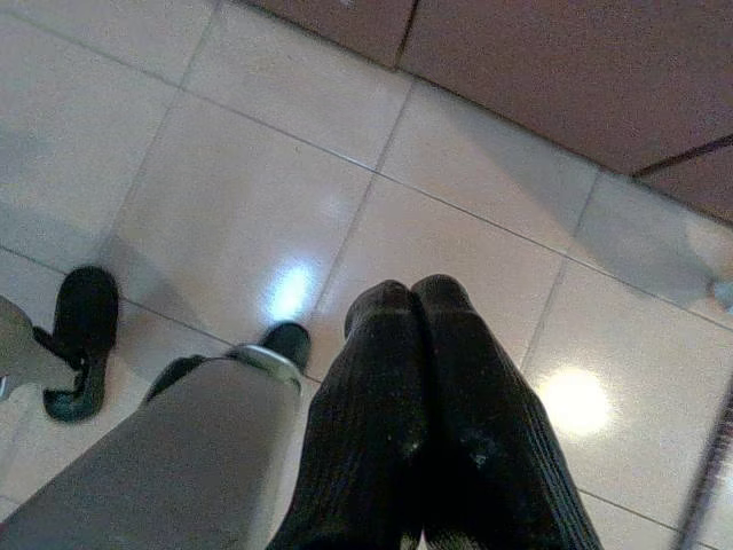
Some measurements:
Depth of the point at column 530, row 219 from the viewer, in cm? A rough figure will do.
~65 cm
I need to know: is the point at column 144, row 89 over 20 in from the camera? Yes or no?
yes
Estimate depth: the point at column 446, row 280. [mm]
~93 mm
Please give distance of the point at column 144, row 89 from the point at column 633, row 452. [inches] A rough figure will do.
~33 in
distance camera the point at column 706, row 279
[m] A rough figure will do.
~0.65 m
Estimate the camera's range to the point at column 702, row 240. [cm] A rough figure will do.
~65 cm
